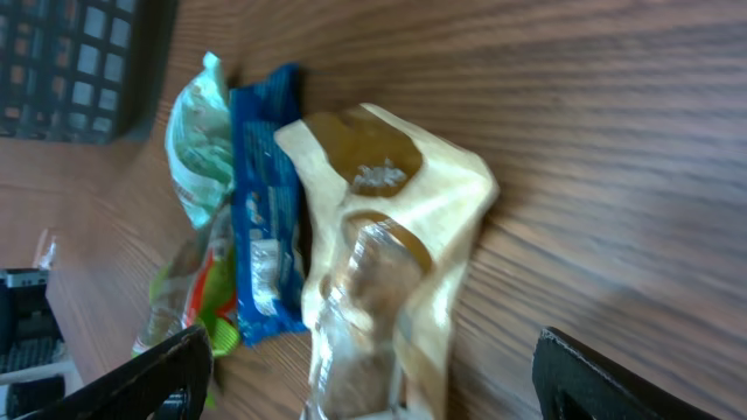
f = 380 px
lateral correction for the blue packet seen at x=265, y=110:
Left
end effector to the blue packet axial:
7.5 inches
